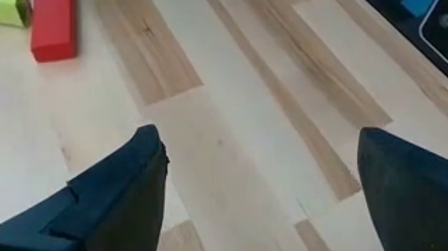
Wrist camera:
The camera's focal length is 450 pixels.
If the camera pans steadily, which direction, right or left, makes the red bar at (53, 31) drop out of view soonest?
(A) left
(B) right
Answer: (B) right
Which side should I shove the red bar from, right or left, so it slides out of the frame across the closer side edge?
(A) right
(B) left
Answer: (A) right
